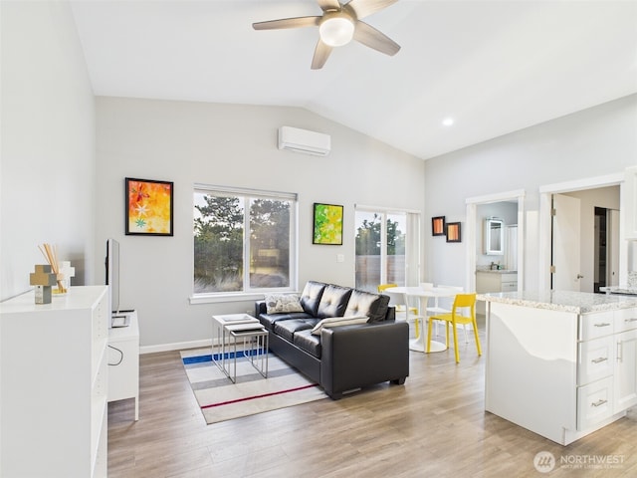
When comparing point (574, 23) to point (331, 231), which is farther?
point (331, 231)

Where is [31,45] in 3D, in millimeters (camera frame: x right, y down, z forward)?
(-1381, -931, 1669)

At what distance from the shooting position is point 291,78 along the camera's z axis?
4.14m

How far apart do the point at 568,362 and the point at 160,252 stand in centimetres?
422

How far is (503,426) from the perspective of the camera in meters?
2.57

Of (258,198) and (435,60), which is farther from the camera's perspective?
(258,198)

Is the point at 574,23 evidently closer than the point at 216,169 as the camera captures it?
Yes

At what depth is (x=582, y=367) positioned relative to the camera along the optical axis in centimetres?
229

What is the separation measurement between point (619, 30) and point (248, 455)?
4676mm

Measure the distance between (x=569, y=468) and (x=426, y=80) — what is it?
12.7 feet

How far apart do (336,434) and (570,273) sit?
444 centimetres

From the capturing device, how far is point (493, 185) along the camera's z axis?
18.0 ft

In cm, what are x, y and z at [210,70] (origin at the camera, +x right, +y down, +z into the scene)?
(-116, -181, 372)

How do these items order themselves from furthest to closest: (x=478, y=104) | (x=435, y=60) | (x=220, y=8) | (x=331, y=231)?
(x=331, y=231), (x=478, y=104), (x=435, y=60), (x=220, y=8)

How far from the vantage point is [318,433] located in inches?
96.7

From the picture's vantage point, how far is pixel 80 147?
3.07 m

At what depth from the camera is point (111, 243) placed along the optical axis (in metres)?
2.78

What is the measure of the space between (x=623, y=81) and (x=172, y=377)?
574 cm

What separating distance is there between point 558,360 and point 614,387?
618 millimetres

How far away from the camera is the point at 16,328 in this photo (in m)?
1.07

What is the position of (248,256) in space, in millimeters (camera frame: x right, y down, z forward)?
(-1013, 251, 5008)

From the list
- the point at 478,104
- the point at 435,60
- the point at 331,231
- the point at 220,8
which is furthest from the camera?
the point at 331,231

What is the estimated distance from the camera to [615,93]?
4.00 metres
